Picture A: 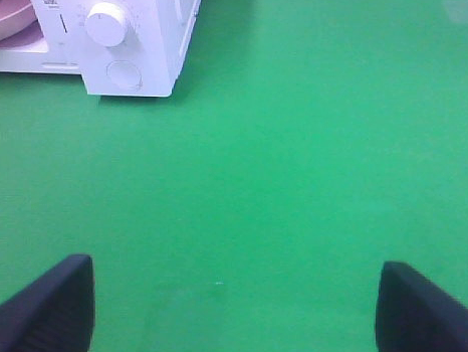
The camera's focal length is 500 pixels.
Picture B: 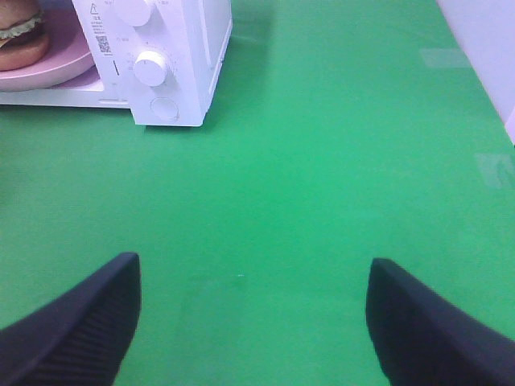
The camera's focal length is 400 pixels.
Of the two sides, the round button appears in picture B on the left.
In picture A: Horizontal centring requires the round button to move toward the right.
